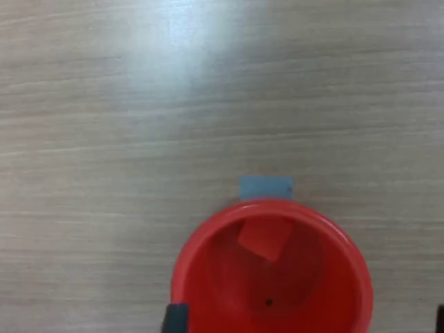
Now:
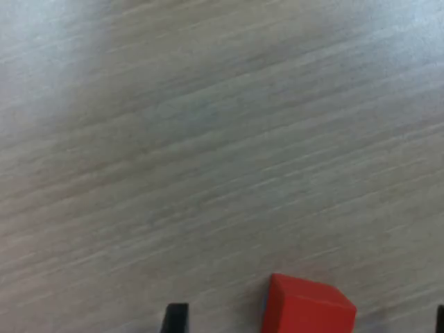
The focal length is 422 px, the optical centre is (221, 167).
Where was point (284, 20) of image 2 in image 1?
out of view
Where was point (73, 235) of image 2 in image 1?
[412, 116]
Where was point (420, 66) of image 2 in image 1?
out of view
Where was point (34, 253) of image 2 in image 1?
[384, 120]
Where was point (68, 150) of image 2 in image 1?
[428, 62]
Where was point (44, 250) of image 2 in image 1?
[391, 120]
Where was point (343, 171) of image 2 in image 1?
out of view
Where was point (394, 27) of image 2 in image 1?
out of view
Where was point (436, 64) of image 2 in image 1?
out of view
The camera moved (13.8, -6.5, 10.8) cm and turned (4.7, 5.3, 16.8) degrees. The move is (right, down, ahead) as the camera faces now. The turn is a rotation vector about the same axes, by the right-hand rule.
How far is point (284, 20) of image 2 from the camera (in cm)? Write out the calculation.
In image 1: out of view, so can't triangulate
Depth by eye ≈ 16.6 cm
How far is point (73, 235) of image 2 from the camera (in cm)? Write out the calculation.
In image 1: (412, 116)
Lens distortion: small
With the camera's turn undone = (412, 116) rotated by (-4.7, -5.3, -16.8) degrees = (349, 107)
Disparity in x = 349 - 73 = 276 px
Pixels from centre = 349 - 221 = 128 px
Depth = (focal length * move right - pixels from centre * move ahead) / disparity = (422 * 13.8 - 128 * 10.8) / 276 = (5823.6 - 1382.4) / 276 = 4441.2 / 276 = 16.1 cm
